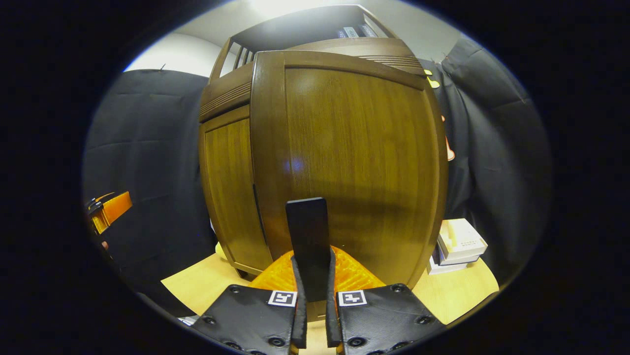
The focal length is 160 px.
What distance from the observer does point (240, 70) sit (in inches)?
11.16

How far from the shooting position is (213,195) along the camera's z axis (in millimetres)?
362

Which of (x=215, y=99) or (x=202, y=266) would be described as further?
(x=202, y=266)

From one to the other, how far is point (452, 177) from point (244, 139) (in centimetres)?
106.3

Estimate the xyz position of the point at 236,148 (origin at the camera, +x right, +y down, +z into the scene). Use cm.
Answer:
(-17.5, -8.1, 31.2)

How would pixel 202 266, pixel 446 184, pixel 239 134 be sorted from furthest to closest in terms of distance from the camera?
pixel 202 266 → pixel 239 134 → pixel 446 184

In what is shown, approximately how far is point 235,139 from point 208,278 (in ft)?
2.05

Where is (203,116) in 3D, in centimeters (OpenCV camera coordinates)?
(-31.6, -20.5, 32.5)

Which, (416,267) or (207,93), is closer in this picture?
(416,267)

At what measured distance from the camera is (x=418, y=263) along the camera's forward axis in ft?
0.77

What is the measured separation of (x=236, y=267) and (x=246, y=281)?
0.10 m

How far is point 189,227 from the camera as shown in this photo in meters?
0.81

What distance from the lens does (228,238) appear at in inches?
15.16

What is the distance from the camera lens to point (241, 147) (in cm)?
30.8

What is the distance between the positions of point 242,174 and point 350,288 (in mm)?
317

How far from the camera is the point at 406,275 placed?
9.66 inches

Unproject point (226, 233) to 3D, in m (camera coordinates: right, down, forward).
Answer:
(-0.260, 0.173, 0.382)

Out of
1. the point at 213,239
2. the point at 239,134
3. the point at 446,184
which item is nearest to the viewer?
the point at 446,184

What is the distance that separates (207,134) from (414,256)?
57.3 cm

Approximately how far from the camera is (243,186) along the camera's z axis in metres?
0.32

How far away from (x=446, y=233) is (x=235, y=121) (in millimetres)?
830

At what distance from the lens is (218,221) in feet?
1.25

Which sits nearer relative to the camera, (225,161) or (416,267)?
(416,267)
